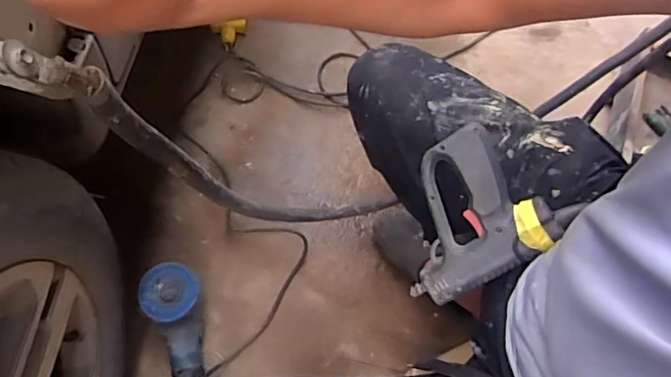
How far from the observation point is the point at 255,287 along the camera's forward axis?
1.01 metres

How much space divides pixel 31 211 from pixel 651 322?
515mm

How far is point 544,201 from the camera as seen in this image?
0.59m

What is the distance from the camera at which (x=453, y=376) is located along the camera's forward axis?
1.806 ft

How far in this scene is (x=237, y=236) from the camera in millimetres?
1046

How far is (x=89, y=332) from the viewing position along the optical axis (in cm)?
71.4

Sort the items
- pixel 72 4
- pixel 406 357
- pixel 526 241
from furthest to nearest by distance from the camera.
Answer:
pixel 406 357, pixel 526 241, pixel 72 4

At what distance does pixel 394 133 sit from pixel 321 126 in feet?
1.77

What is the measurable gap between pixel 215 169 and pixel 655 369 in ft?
3.08

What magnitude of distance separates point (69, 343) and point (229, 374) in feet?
0.98

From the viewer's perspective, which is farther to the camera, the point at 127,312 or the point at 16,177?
the point at 127,312

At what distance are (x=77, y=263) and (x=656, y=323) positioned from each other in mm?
610

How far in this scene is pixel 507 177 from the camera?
61.6 centimetres

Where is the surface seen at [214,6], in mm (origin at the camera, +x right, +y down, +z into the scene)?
(-65, -97, 285)

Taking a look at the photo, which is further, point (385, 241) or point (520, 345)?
point (385, 241)

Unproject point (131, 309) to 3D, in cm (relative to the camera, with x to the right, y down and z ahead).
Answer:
(-39.1, 23.2, 102.4)

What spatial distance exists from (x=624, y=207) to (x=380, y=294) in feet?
2.22

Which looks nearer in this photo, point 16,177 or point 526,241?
point 16,177

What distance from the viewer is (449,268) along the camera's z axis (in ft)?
2.02

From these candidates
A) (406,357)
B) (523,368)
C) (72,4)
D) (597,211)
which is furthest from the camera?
(406,357)

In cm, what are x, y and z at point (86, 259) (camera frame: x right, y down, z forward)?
(-31.4, 8.9, 67.3)

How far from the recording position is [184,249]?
40.14 inches

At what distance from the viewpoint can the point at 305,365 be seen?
3.106 feet
